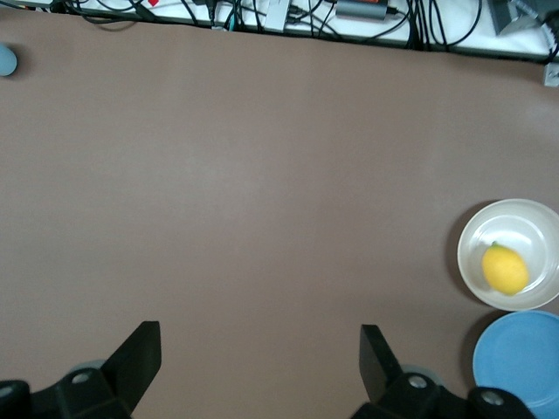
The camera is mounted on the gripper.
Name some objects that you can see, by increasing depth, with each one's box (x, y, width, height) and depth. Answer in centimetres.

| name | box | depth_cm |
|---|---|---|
| yellow lemon | [482, 242, 47, 54] | 56.2 |
| blue plate | [473, 311, 86, 108] | 60.7 |
| white bowl | [458, 199, 101, 112] | 60.9 |
| black cable | [63, 0, 75, 25] | 68.9 |

